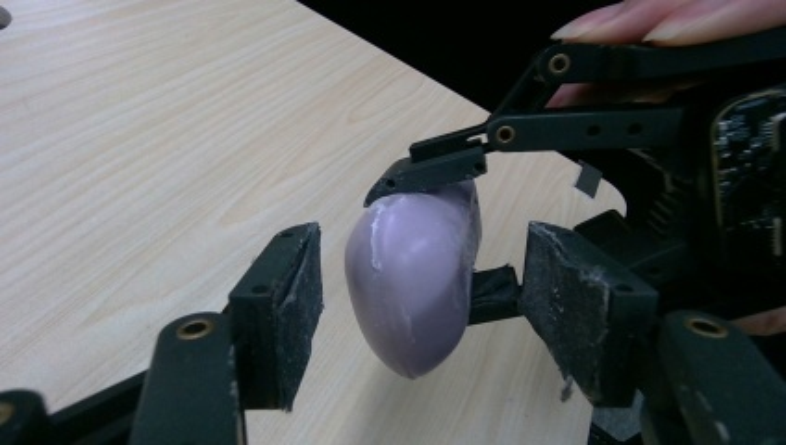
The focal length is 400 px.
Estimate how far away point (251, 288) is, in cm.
7.2
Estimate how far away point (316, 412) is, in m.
0.206
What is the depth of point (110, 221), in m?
0.238
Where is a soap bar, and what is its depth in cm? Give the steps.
Position in the image: (414, 243)
Opposite edges: (403, 193), (436, 366)
Apparent span = √((436 - 403)² + (366 - 193)²) = 176 px
Physical span ≈ 4.9 cm
Depth = focal length · physical span / apparent span = 400 · 4.9 / 176 = 11.1 cm
